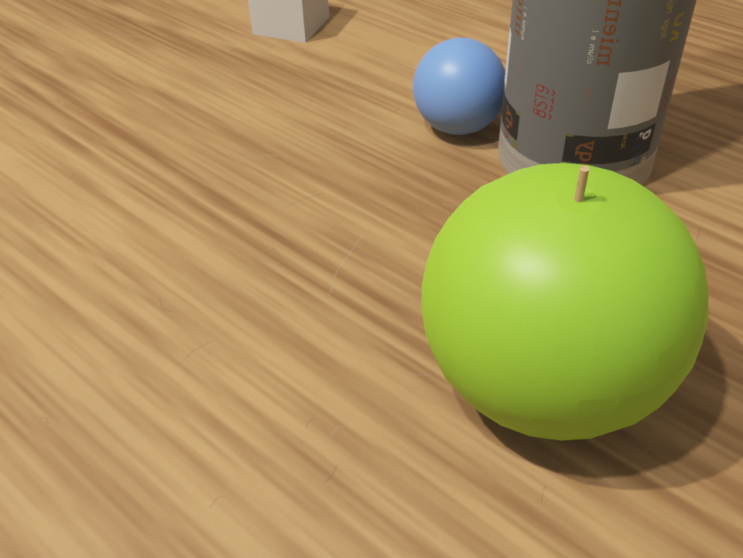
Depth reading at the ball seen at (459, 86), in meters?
about 0.345 meters

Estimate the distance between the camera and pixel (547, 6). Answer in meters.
about 0.290 meters

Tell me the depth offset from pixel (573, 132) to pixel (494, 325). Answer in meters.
about -0.105 meters

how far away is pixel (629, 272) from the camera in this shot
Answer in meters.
about 0.204 meters

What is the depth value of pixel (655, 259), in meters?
about 0.208 meters

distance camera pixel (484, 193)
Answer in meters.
about 0.232 meters

